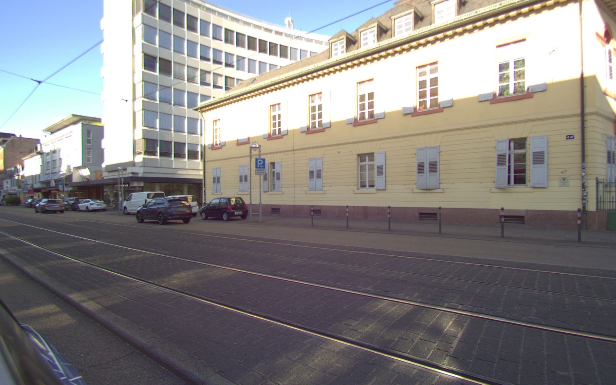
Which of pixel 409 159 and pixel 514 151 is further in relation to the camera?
pixel 409 159

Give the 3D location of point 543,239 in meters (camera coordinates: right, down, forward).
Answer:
(7.46, 1.46, 9.94)

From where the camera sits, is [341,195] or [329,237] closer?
[329,237]

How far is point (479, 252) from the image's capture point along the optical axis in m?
8.04

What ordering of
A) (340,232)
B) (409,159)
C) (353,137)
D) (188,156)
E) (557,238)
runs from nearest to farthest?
(557,238) → (340,232) → (409,159) → (353,137) → (188,156)

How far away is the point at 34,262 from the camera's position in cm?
707

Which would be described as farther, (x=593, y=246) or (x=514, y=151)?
(x=514, y=151)

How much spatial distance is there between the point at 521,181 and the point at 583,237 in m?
7.93

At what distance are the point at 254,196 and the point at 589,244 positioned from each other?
18.9 metres

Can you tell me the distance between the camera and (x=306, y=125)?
67.7ft

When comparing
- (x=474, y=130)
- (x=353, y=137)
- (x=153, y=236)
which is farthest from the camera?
(x=353, y=137)

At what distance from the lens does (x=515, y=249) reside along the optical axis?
849cm

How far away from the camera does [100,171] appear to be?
51166 millimetres

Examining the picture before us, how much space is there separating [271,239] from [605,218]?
39.8 ft

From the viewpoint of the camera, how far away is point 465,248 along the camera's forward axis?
28.1 feet

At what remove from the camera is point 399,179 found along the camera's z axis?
16.7 m

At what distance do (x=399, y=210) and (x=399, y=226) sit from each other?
2397mm

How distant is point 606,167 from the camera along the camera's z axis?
40.5ft

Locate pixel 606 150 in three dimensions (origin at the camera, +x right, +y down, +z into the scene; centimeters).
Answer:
(1167, -151, 1231)

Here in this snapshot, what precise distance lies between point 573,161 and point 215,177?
22987 millimetres

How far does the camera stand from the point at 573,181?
40.2 feet

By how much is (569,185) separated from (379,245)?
8.68 metres

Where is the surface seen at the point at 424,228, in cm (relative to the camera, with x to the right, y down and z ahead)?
(514, 151, 1357)
